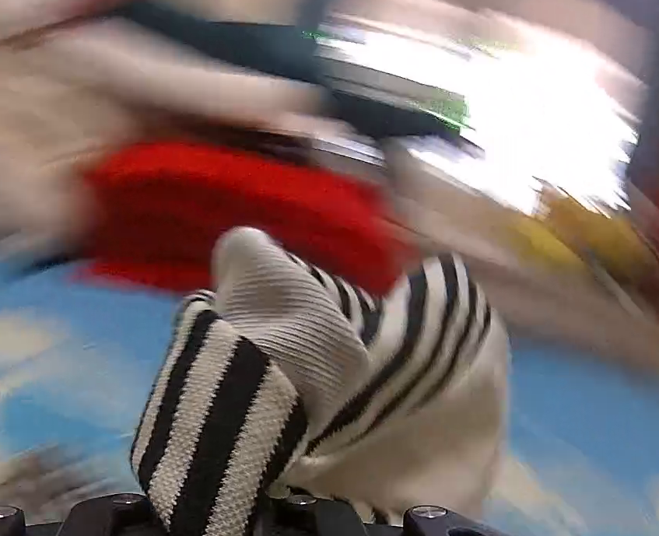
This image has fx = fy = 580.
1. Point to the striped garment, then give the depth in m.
(236, 405), 0.1 m
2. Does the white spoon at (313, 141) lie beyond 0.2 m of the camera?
No white spoon in view
